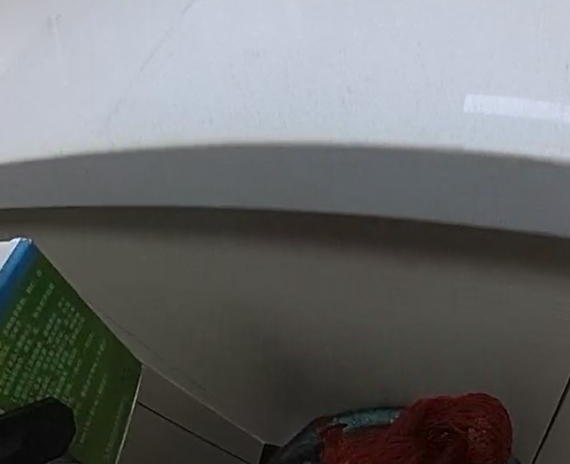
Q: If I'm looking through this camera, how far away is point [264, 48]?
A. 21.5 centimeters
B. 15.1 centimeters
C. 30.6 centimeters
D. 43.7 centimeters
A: A
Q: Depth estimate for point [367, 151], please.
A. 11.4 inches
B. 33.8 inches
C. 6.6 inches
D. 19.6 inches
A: C
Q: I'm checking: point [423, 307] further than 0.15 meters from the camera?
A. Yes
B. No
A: A
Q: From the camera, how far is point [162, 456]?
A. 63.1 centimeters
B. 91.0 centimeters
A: A
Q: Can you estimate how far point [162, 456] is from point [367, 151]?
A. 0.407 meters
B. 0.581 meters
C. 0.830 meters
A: B
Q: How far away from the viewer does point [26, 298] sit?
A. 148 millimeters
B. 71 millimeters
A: A
